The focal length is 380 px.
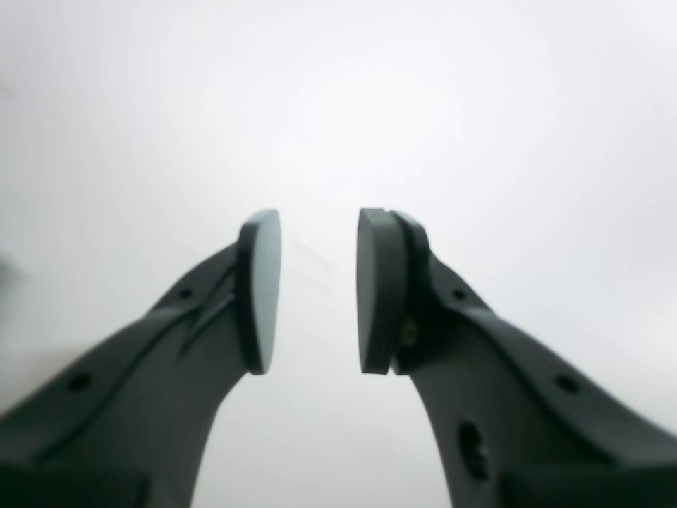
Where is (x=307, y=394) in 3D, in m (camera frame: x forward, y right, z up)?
(0.189, -0.015, -0.070)

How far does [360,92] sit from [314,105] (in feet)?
0.107

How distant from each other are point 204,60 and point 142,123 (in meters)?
0.068

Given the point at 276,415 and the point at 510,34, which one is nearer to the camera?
the point at 276,415

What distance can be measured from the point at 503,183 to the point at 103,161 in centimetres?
25.2

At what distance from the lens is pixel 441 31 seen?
0.925 feet

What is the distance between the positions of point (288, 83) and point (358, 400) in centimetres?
21.2

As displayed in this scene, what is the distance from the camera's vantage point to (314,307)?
0.204m

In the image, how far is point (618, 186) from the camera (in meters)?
0.229

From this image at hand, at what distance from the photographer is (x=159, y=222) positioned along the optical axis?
0.738 feet

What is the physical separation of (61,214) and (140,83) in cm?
11.0

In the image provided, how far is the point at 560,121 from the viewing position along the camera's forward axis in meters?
0.248

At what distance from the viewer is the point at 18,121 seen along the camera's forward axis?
26.2 centimetres

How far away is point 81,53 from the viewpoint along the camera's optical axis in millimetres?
285

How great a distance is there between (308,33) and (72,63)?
0.585 ft

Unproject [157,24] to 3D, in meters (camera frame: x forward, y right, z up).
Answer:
(0.295, -0.141, 0.179)

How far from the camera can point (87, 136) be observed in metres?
0.253

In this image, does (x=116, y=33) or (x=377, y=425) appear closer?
(x=377, y=425)

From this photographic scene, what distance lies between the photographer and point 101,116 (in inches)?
10.24

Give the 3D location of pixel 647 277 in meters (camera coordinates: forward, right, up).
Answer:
(0.210, 0.167, -0.013)
